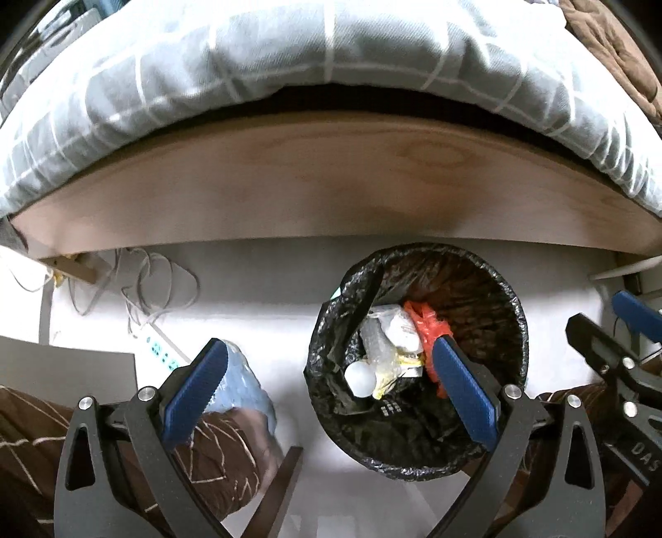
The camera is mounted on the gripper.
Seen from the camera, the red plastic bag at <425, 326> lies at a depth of 0.379 m.
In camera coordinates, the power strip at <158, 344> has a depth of 0.478 m.
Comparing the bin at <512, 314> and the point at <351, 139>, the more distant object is the bin at <512, 314>.
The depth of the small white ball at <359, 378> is 0.410 m.
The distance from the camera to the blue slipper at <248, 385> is 0.445 m.
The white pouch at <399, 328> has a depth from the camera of 0.398 m.
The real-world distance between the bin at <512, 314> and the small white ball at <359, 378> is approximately 0.268 m.
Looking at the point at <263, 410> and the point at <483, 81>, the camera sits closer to the point at <483, 81>.
